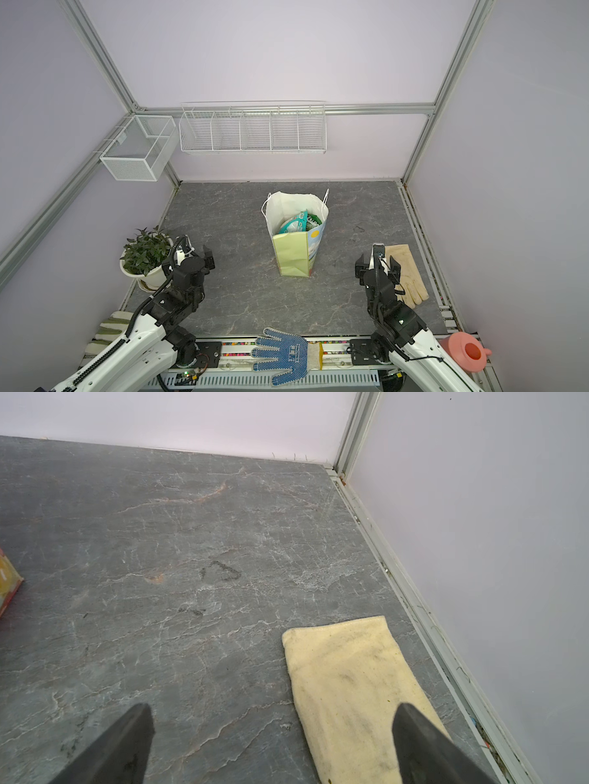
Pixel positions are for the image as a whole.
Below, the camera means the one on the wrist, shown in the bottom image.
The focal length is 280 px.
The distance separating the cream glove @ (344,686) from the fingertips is 20.5 centimeters.
